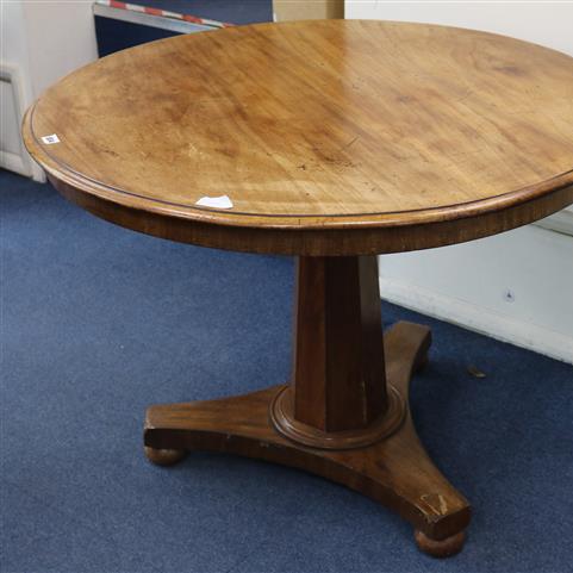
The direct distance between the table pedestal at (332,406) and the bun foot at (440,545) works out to 39 cm.
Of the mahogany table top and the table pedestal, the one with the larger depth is the table pedestal.
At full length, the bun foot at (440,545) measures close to 10 cm.
